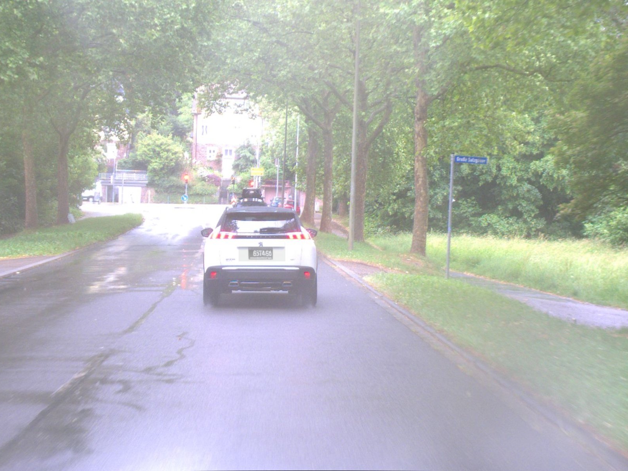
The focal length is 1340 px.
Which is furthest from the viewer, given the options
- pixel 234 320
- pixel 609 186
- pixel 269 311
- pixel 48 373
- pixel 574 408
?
pixel 609 186

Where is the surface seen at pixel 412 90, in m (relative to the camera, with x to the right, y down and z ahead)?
(3.60, -5.23, 49.00)

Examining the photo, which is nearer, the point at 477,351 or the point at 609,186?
the point at 477,351

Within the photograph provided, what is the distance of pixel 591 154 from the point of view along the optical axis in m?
27.2

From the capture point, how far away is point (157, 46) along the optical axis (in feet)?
142

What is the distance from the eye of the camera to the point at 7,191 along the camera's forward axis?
261 feet

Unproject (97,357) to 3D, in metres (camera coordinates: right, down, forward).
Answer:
(-2.15, 1.20, 13.31)

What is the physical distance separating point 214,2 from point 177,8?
2.54 metres

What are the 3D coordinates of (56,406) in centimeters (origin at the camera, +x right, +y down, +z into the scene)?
(-191, 126, 997)

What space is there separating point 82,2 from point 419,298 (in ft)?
80.0

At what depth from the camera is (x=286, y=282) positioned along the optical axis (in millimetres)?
19788

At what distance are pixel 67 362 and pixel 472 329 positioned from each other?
5.21m

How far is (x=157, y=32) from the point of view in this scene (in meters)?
40.2

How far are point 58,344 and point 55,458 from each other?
666 centimetres

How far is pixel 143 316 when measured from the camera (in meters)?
18.2

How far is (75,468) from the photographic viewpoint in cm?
786

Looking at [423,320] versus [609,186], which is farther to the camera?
[609,186]

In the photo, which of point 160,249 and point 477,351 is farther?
point 160,249

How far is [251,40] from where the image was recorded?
165 ft

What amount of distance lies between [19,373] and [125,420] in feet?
9.14

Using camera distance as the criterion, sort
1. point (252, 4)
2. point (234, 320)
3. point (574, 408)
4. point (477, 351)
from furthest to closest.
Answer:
point (252, 4) > point (234, 320) > point (477, 351) > point (574, 408)

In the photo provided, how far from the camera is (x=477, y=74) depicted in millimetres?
36478

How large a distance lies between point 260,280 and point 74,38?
92.9 ft
